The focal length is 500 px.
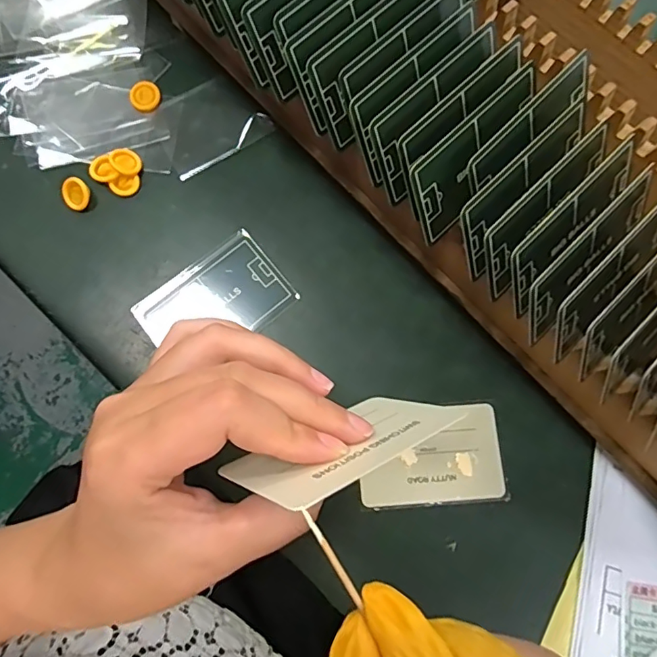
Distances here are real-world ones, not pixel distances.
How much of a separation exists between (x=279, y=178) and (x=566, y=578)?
296 mm

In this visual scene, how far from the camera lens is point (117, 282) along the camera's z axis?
0.312 metres

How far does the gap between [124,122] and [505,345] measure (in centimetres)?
28.7

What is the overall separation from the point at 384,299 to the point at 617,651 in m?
0.233

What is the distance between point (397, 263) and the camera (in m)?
0.321

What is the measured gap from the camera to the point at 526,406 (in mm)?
316

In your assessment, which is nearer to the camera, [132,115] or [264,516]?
[264,516]

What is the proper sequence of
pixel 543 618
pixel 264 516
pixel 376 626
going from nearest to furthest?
pixel 376 626 < pixel 264 516 < pixel 543 618

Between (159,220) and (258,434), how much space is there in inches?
8.34

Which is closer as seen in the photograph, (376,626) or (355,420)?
(376,626)

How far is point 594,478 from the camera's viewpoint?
1.018 ft

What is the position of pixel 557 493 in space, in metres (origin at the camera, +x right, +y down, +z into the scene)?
(0.135, 0.096, 0.310)

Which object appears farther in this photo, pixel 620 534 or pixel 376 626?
pixel 620 534

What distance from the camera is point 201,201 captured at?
0.324m

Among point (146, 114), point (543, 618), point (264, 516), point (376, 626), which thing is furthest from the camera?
point (146, 114)

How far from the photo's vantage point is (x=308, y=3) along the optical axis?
229 mm

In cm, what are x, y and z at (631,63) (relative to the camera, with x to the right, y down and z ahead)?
(17.5, -15.4, 29.0)

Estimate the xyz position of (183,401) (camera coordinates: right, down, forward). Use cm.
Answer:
(-4.6, 2.3, 15.7)

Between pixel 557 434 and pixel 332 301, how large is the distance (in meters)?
0.159

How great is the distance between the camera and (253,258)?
316 millimetres

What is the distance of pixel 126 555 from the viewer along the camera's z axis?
0.563 ft

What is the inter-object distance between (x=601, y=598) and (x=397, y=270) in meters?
0.219

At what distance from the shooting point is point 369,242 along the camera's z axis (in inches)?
12.69
